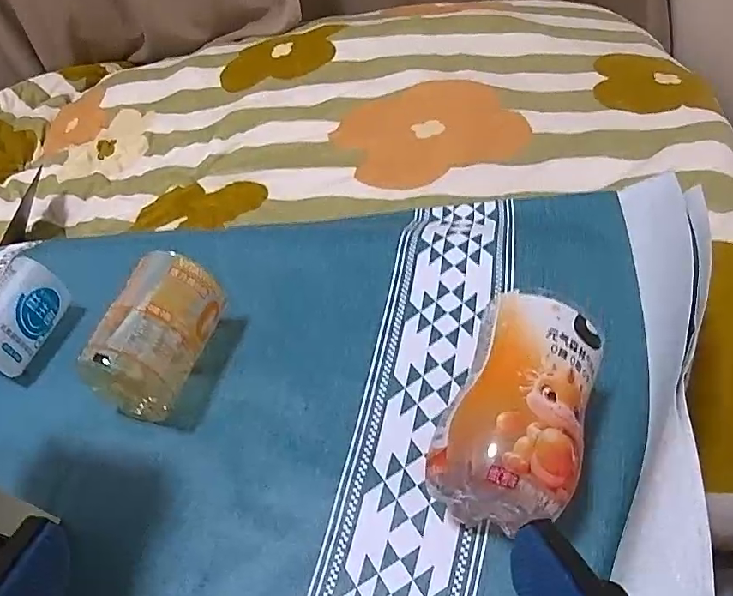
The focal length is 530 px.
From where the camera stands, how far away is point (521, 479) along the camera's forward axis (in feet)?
0.543

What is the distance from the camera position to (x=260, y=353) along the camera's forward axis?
29.4 cm

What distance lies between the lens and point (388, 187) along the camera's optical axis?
0.673 m

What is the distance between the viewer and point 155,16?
1.244 metres

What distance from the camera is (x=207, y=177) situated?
2.633 ft

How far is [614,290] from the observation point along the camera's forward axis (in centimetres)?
27.1

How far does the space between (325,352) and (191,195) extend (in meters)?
0.581

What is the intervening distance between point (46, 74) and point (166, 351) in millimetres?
1551

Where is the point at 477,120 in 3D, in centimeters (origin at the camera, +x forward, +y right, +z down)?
(72.7, 16.6, -25.9)

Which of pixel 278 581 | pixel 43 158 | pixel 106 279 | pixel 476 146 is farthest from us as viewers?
pixel 43 158

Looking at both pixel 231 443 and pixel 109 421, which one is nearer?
pixel 231 443

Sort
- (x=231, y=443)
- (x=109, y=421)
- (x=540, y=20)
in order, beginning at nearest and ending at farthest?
(x=231, y=443) → (x=109, y=421) → (x=540, y=20)

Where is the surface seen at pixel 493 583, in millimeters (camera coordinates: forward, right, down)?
(187, 56, 113)

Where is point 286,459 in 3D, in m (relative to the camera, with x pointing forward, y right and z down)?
(0.246, -0.038, 0.078)

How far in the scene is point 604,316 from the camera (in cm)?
26.2

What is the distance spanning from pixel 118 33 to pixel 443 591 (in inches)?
66.53

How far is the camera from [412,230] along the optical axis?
342 millimetres

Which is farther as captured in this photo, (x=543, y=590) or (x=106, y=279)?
(x=106, y=279)

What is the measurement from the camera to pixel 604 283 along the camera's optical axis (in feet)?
0.907

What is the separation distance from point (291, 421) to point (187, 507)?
2.72 inches

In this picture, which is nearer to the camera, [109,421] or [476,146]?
[109,421]

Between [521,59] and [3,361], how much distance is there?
87.7 centimetres

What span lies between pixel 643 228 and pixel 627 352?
0.090 metres
